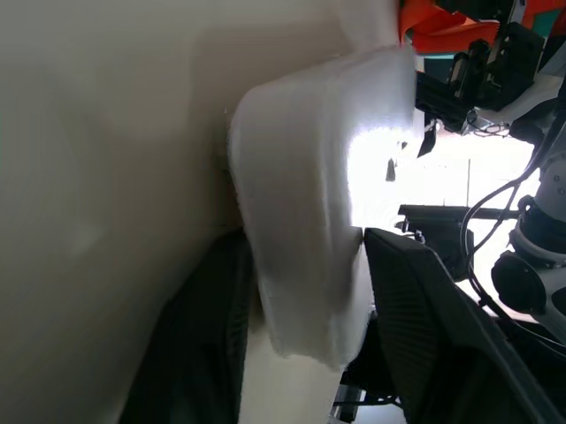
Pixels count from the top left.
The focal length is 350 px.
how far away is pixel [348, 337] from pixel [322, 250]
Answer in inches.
1.4 in.
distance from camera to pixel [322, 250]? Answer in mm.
82 mm.
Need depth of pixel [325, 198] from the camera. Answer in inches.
3.0 in.
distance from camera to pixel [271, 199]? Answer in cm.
7.8 cm.
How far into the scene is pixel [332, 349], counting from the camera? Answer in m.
0.100 m.
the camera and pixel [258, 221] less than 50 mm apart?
Nope.
